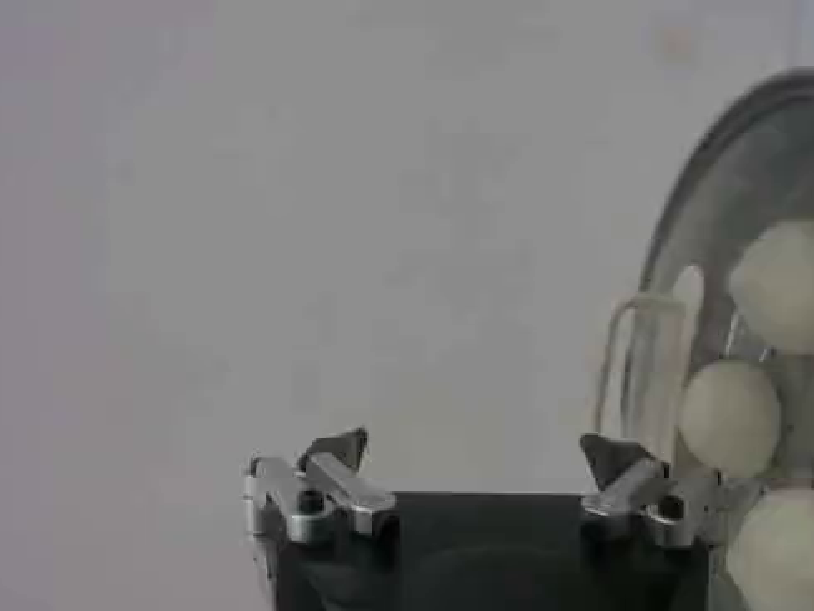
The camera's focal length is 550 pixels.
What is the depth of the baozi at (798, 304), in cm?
28.5
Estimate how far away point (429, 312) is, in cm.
60.4
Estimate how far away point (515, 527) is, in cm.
12.3
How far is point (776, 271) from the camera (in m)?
0.28
